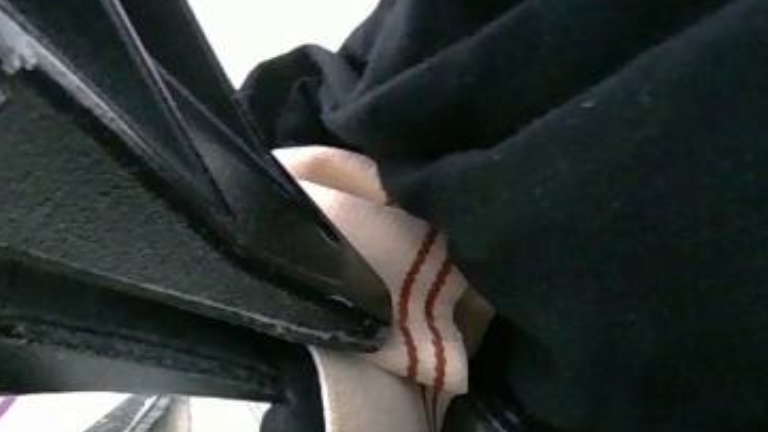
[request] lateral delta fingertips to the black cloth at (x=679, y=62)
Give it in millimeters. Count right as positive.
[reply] 33
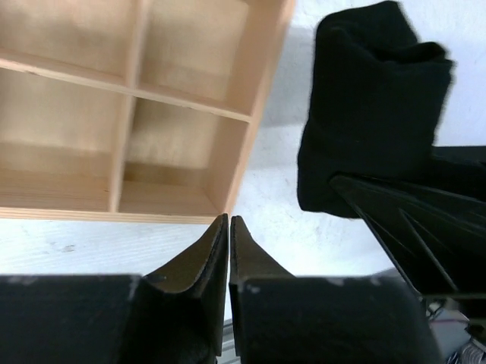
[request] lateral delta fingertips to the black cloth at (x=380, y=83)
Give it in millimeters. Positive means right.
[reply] 57
